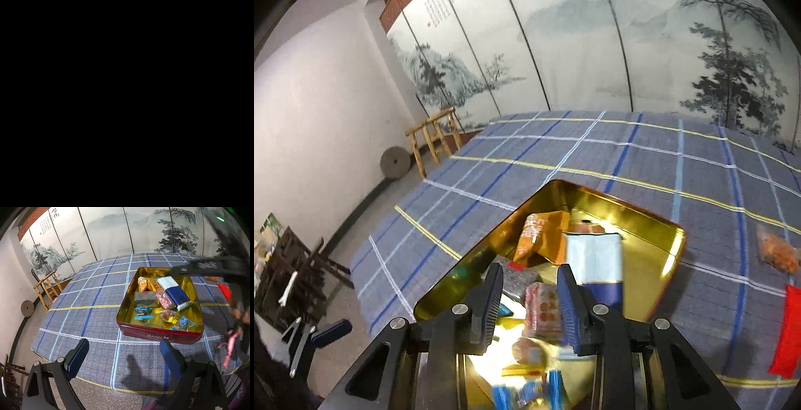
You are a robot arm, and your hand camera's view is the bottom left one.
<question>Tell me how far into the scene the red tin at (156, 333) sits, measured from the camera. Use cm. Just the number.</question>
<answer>16.5</answer>
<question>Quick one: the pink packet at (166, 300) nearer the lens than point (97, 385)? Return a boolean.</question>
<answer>False</answer>
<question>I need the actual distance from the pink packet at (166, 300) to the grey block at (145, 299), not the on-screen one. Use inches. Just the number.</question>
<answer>2.0</answer>
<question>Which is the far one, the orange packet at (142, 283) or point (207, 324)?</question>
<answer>orange packet at (142, 283)</answer>
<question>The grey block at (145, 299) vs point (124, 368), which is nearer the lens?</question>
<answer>point (124, 368)</answer>
